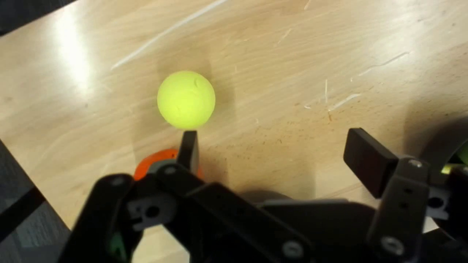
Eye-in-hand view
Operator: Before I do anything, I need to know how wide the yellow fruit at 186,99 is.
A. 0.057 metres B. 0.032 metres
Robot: A. 0.057 metres
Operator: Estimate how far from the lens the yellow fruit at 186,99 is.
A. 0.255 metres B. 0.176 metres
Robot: A. 0.255 metres
